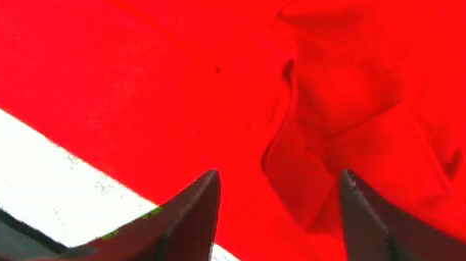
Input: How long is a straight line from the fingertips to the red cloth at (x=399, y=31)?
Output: I'd put it at 0.090 m.
